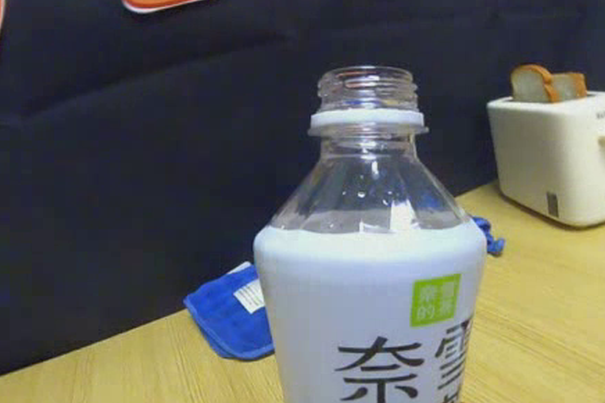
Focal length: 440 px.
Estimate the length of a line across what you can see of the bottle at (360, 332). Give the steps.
True span ≈ 4.7 cm
Edges: (275, 347), (472, 313)
Apparent span = √((472 − 275)² + (347 − 313)²) = 200 px
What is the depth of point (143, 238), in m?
0.45
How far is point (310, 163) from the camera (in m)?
0.52
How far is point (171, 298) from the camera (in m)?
0.49
